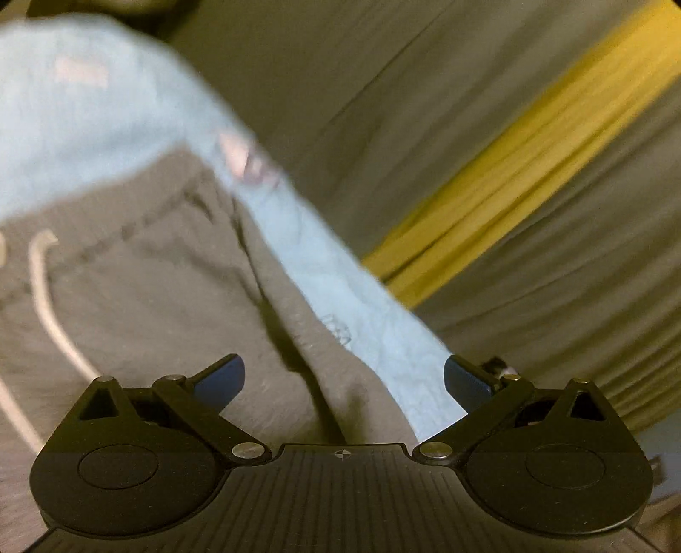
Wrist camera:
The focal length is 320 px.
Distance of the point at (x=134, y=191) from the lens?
The camera is 18.7 cm from the point at (x=134, y=191).
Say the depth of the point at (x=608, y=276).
About 87.8 cm.
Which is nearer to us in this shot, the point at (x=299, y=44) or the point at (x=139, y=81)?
Looks like the point at (x=139, y=81).
